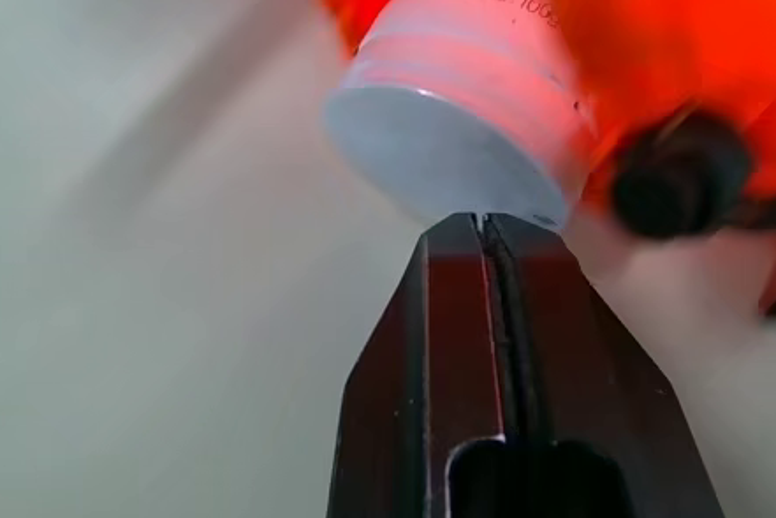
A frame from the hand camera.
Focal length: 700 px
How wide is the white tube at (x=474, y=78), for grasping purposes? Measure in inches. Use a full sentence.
For the white tube at (x=474, y=78), the width is 1.6 in.

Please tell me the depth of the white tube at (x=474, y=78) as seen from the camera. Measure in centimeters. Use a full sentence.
The estimated depth of the white tube at (x=474, y=78) from the camera is 9.8 cm.

